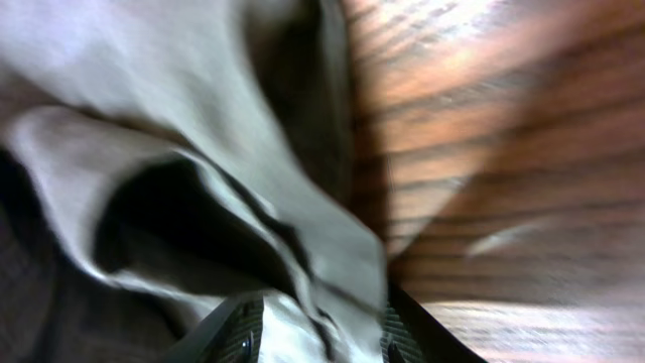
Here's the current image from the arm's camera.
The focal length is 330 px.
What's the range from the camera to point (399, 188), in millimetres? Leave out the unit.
75
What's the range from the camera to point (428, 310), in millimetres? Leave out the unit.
94
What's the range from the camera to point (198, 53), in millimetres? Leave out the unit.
69
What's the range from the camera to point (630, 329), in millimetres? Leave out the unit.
67
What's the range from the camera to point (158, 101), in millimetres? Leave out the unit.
80
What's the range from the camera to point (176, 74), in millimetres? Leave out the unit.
74
